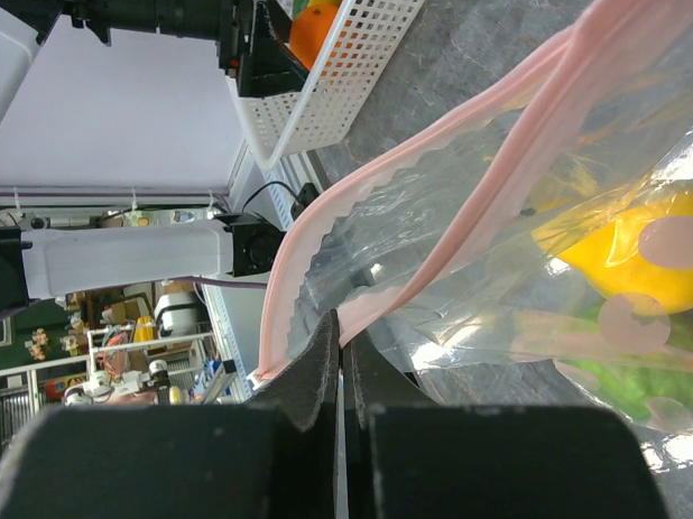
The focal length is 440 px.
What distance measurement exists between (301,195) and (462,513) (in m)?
0.624

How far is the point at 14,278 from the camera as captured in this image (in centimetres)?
38.1

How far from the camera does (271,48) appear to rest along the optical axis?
1.353 ft

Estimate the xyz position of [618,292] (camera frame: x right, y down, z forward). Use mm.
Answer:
(111, 13, 177)

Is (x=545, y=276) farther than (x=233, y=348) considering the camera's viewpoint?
No

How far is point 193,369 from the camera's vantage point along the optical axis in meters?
3.454

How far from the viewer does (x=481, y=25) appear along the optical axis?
1.237 ft

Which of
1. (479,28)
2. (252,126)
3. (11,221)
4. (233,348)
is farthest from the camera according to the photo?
(233,348)

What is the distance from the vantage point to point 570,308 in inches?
8.09

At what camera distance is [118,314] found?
3.826 meters

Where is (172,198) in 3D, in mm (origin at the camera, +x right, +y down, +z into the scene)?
(-331, -115, 832)

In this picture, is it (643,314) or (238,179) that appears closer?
(643,314)

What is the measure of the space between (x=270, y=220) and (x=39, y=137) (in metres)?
0.358

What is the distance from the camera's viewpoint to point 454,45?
1.321 ft

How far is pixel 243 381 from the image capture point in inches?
35.17

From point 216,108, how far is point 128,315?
3.624 metres

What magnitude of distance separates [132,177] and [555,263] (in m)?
0.760

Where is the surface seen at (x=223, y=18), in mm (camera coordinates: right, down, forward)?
(-111, -219, 397)

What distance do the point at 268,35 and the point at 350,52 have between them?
0.078 m

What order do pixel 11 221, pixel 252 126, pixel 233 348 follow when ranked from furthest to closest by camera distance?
pixel 233 348 > pixel 11 221 > pixel 252 126

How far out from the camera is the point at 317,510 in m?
0.063

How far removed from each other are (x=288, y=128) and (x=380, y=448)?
0.449 m

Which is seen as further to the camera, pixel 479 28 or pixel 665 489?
pixel 479 28
